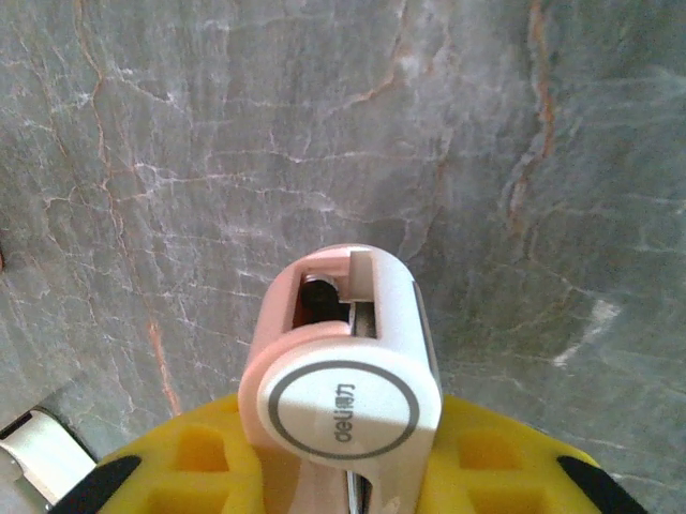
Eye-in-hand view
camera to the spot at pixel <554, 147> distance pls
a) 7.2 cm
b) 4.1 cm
a
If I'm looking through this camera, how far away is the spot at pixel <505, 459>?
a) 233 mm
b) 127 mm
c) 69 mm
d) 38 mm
c
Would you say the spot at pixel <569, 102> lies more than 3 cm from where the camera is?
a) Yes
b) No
a
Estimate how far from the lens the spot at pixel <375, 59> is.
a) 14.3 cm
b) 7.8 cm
b
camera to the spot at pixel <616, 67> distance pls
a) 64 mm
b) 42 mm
a
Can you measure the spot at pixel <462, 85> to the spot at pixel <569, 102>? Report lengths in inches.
0.7 in
